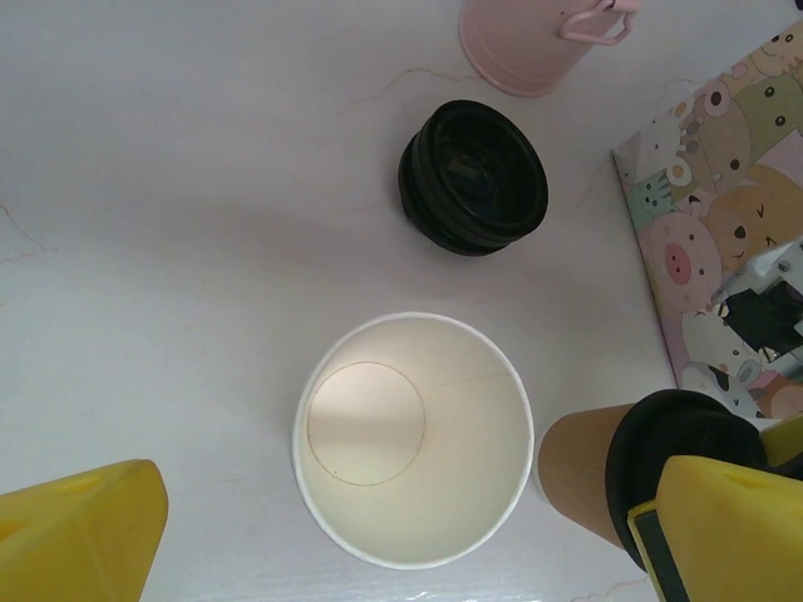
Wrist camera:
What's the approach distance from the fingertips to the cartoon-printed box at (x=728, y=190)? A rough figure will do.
roughly 22 cm
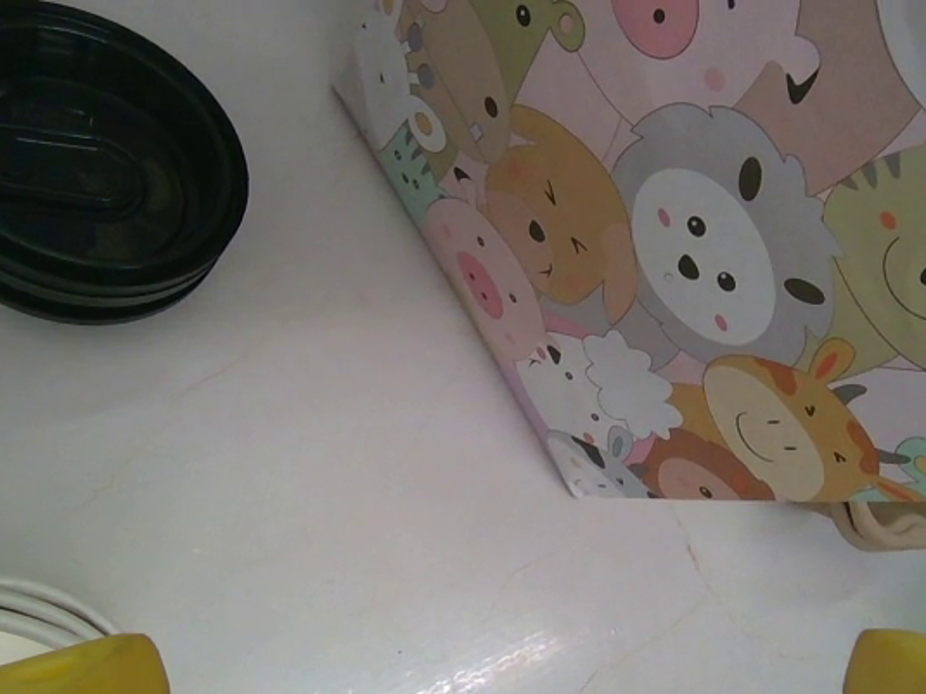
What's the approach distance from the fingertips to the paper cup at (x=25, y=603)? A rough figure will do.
roughly 9 cm
